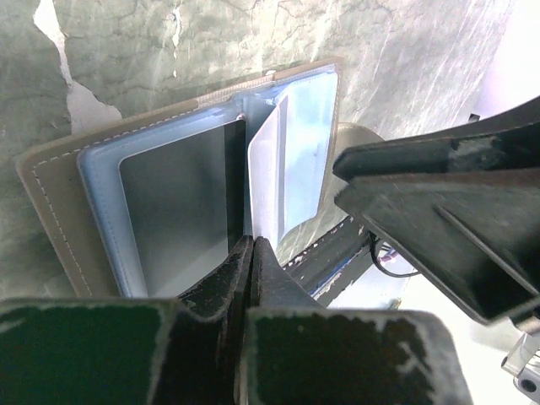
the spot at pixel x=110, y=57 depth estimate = 9 centimetres
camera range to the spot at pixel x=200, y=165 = 13 centimetres
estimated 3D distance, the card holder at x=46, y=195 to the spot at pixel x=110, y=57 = 4 centimetres
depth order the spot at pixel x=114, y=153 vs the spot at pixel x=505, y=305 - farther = The spot at pixel x=505, y=305
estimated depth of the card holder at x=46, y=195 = 9 centimetres
